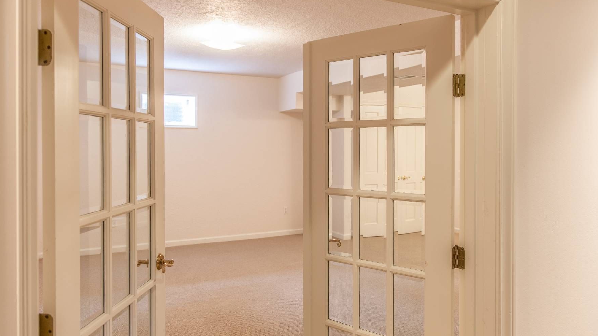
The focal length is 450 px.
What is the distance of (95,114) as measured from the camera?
1348 mm

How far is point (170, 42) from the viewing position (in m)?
4.80

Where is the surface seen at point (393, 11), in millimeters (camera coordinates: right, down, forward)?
(753, -1251, 3557)

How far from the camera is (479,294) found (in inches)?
61.9

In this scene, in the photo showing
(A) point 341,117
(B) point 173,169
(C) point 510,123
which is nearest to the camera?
(C) point 510,123

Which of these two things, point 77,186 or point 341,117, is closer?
point 77,186

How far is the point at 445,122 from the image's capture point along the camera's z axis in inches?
67.2

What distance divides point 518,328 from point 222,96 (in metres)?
5.84

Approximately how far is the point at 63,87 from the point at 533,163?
5.01ft

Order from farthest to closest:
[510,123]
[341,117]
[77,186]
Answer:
1. [341,117]
2. [510,123]
3. [77,186]

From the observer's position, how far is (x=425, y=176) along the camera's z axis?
5.90 ft

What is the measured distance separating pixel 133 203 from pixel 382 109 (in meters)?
1.09

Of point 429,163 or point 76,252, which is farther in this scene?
point 429,163

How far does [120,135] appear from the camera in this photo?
59.7 inches

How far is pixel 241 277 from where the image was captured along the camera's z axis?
495 centimetres

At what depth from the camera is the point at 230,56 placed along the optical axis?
5513mm

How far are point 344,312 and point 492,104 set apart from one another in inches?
45.7

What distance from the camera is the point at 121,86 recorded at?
152 cm

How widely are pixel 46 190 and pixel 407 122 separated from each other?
4.37 feet

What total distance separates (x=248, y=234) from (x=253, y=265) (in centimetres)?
165

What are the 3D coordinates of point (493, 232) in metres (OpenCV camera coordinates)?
(0.67, 0.22, 1.53)

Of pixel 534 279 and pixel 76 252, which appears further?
pixel 534 279

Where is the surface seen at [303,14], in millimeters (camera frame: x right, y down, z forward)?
(35, -1279, 3721)
